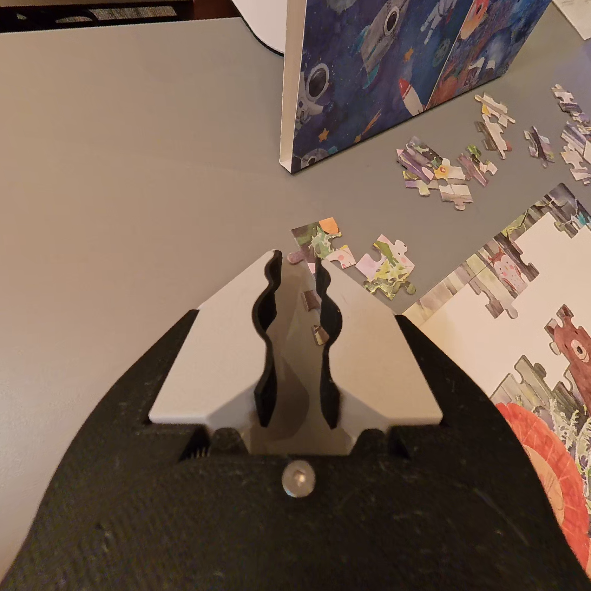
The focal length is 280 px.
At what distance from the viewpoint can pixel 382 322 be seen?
91 mm

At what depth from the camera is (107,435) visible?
0.062 m

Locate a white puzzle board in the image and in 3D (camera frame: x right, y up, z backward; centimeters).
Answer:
(550,299), at (20.2, -0.2, -21.8)

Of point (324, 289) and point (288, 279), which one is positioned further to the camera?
point (288, 279)

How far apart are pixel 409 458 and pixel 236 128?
0.196 metres

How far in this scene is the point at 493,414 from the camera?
6.5cm

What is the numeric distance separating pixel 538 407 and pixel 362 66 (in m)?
0.239

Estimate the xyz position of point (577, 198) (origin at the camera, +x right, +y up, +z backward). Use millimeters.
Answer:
(278, 96, -267)

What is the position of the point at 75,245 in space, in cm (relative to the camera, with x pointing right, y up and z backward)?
(-10.4, 2.4, -13.7)

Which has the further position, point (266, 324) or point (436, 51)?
point (436, 51)

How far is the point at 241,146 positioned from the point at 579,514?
308 millimetres

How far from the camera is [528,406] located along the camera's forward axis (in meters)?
0.184

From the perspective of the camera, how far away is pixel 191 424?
6.4cm

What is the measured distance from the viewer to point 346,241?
0.591 feet

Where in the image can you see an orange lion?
[543, 478]

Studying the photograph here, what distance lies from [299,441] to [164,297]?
0.318ft

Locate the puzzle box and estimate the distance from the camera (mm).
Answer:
[404, 40], 158 mm

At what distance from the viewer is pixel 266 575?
0.042 meters

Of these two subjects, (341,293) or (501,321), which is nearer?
(341,293)

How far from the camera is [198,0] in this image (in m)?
0.201
